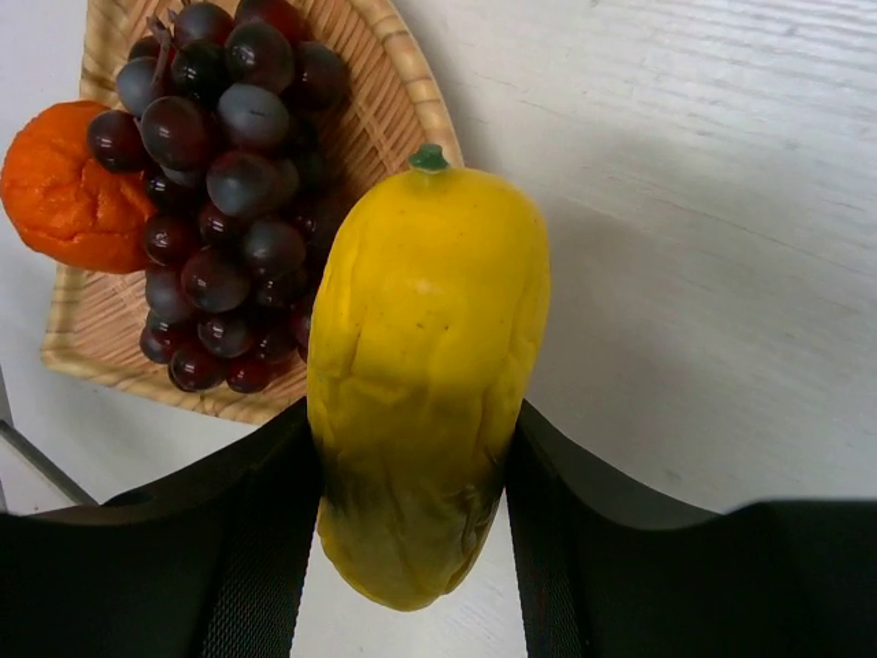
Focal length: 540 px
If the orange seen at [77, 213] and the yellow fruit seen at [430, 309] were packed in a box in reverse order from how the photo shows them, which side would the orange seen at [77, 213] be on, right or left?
right
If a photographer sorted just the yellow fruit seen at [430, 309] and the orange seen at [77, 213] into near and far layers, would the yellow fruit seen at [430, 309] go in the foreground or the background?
the foreground
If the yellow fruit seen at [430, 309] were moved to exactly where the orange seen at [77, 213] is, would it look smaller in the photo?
yes
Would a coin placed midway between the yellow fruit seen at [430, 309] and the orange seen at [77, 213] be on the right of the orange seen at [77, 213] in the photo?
yes
